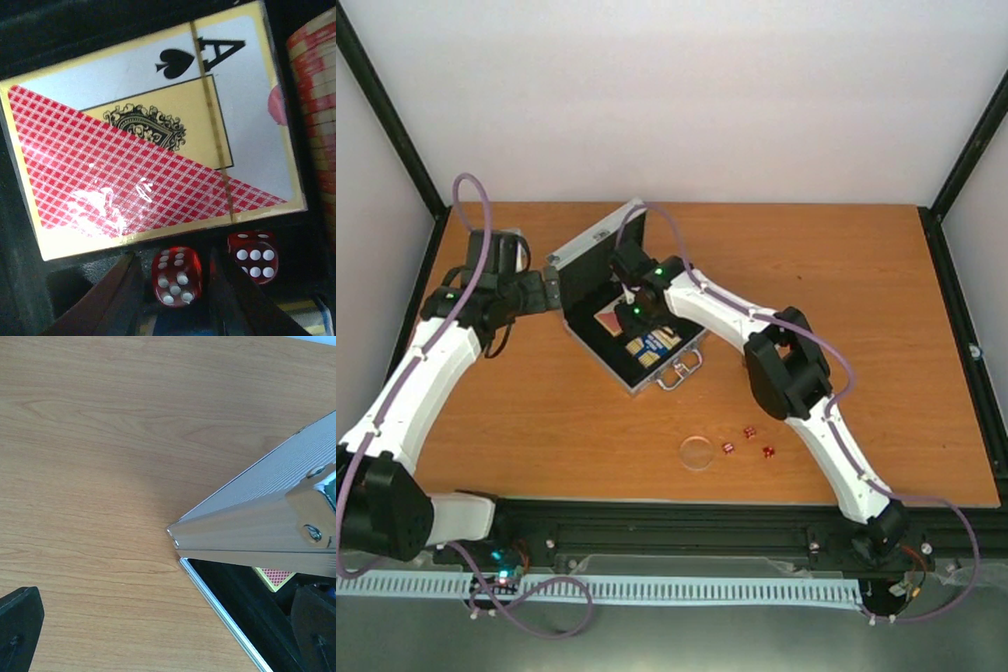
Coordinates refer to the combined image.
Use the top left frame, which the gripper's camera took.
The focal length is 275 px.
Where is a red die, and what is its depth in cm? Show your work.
Pixel: (176, 277)
Edge pixels: (177, 247), (177, 306)
Size in pixels = 306 - 247 = 59 px
Physical size ≈ 1.9 cm
Depth = focal length × physical size / size in pixels = 275 × 1.9 / 59 = 8.9 cm
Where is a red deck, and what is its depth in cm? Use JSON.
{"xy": [145, 168], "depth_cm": 8.7}
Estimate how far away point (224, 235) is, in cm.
9.8
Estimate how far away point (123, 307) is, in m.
0.080
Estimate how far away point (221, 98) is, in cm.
8.2
